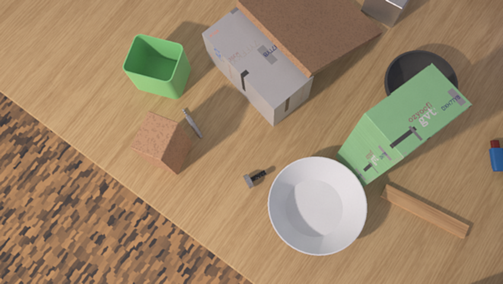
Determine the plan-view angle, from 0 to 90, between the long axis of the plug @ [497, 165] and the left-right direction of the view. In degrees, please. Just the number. 90
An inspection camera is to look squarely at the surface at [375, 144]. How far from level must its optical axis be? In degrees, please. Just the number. 0
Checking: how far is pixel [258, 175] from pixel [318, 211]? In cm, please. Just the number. 8.9
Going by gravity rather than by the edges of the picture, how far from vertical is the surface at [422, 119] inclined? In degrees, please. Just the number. 90
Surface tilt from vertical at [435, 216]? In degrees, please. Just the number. 90
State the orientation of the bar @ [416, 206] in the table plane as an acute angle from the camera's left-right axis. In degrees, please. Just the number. 29
